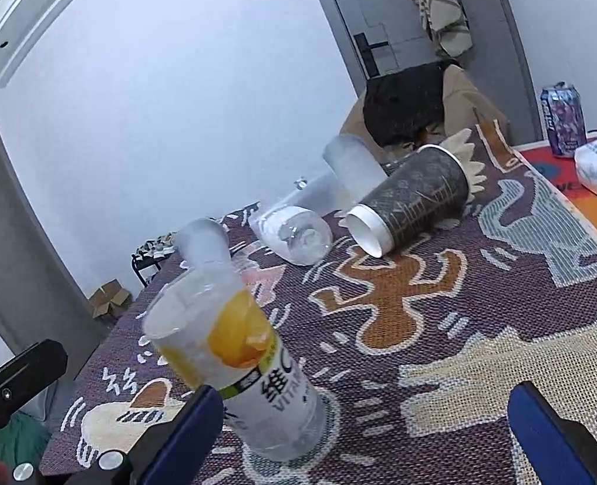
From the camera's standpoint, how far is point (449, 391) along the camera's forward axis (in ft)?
0.669

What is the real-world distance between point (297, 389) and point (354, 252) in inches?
10.16

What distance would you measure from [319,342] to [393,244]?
13.6 cm

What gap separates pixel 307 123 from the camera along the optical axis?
1.868 metres

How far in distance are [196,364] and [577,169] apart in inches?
18.14

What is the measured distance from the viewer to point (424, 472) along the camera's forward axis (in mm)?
169

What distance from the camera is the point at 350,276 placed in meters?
0.396

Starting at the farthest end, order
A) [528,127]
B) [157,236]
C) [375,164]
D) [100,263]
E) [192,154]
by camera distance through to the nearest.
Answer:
[100,263], [157,236], [192,154], [528,127], [375,164]

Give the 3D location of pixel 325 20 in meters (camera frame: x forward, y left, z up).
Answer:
(1.588, -0.084, 1.136)

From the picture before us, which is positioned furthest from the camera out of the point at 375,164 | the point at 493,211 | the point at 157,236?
the point at 157,236

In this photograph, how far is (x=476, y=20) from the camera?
1396mm

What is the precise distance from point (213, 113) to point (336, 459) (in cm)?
200.9

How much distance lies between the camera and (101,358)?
468 mm

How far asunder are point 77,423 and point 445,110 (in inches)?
41.67

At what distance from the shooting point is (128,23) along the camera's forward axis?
5.725ft

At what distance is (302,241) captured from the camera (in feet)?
1.464

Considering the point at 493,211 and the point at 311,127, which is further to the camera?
the point at 311,127

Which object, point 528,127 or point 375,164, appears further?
point 528,127

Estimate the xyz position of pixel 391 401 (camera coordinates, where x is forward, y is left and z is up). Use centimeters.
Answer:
(22.5, -6.2, -11.0)

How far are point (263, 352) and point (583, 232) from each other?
1.026 ft

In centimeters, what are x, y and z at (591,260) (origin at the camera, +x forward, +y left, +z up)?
(23.7, -25.2, -0.9)

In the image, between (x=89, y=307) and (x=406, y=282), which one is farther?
(x=89, y=307)

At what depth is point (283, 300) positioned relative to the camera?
41.8cm
